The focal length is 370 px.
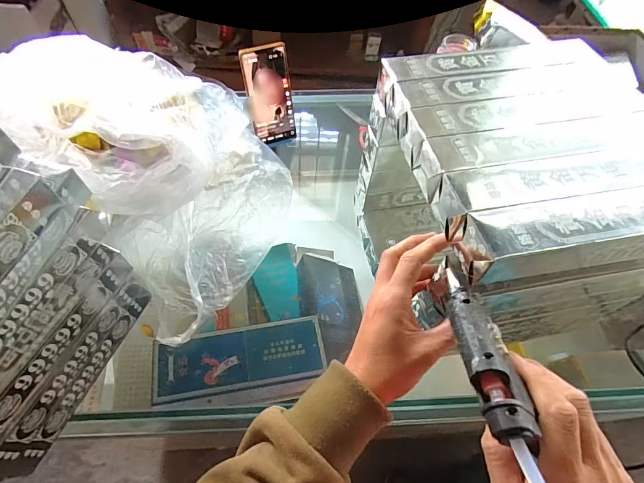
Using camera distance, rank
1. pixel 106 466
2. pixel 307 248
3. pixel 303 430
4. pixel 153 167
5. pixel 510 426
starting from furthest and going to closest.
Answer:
pixel 106 466
pixel 307 248
pixel 153 167
pixel 303 430
pixel 510 426

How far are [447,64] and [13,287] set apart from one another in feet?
1.54

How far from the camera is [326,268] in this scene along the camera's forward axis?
0.75m

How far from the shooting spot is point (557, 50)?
42.6 cm

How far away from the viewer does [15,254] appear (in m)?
0.28

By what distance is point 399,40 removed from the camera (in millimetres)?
1511

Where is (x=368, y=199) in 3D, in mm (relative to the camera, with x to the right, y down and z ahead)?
(65, -61, 531)

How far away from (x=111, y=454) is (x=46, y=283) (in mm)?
1104

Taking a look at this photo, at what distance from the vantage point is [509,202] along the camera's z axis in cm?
29.0

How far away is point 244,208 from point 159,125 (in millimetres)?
172

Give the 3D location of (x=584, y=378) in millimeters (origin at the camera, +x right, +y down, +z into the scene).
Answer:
(396, 208, 584)

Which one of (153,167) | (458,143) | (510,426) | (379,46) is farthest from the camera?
(379,46)

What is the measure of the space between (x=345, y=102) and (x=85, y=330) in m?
0.59

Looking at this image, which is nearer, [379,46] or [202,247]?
[202,247]

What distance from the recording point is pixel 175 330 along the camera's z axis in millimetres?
466

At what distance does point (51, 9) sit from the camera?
1.26 m

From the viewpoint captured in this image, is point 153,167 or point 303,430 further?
point 153,167

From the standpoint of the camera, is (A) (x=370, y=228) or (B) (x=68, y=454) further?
(B) (x=68, y=454)

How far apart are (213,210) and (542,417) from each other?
1.604 ft

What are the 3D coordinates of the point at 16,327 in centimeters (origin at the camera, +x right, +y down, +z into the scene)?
(-29.1, 8.2, 33.0)

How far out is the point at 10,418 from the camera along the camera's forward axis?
1.102ft

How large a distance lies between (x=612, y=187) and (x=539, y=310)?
131 millimetres

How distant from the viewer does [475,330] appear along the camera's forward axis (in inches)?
9.56
